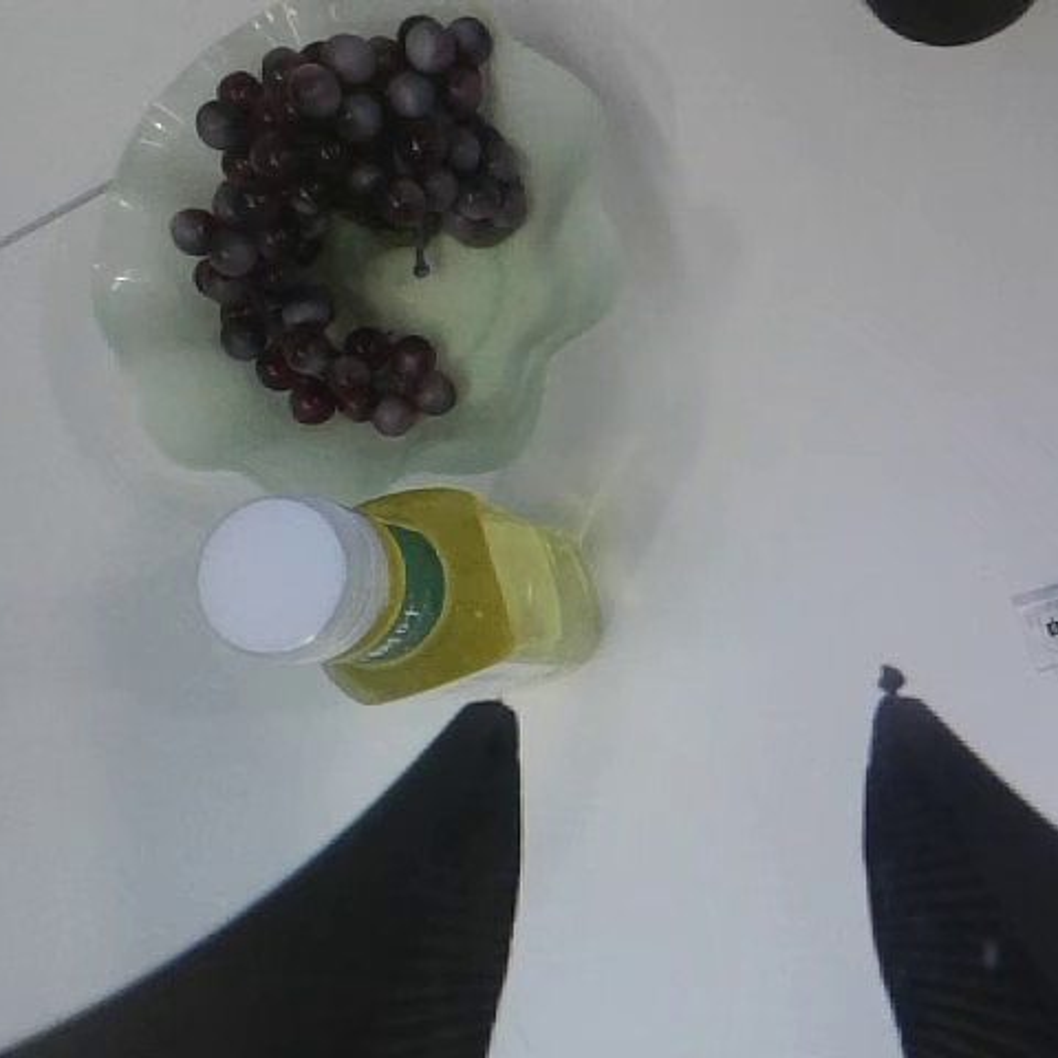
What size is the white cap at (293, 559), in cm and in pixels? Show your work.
Physical span ≈ 3.8 cm
Opposite edges: (293, 499), (293, 660)
Apparent span = 660 − 499 = 161 px
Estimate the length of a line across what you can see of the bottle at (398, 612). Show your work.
Physical span ≈ 6.0 cm
Opposite edges: (392, 495), (403, 695)
Apparent span = √((403 − 392)² + (695 − 495)²) = 200 px
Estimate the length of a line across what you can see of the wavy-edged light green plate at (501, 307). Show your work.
Physical span ≈ 22.1 cm
Opposite edges: (100, 249), (618, 249)
Apparent span = 618 − 100 = 518 px
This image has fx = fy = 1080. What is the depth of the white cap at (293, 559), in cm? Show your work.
Depth = focal length × physical span ÷ apparent span = 1080 × 3.8 ÷ 161 = 25.5 cm
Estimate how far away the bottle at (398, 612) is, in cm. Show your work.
Depth = focal length × physical span ÷ apparent span = 1080 × 6.0 ÷ 200 = 32.4 cm
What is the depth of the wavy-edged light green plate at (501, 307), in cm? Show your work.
Depth = focal length × physical span ÷ apparent span = 1080 × 22.1 ÷ 518 = 46.1 cm
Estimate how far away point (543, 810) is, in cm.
44.4
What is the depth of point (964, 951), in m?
0.085
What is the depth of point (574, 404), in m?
0.468
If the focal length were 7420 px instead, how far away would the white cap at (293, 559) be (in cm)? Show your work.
Depth = focal length × physical span ÷ apparent span = 7420 × 3.8 ÷ 161 = 175.1 cm
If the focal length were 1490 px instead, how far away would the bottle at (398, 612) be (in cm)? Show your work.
Depth = focal length × physical span ÷ apparent span = 1490 × 6.0 ÷ 200 = 44.7 cm
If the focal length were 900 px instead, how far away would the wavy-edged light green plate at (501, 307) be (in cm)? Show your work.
Depth = focal length × physical span ÷ apparent span = 900 × 22.1 ÷ 518 = 38.4 cm
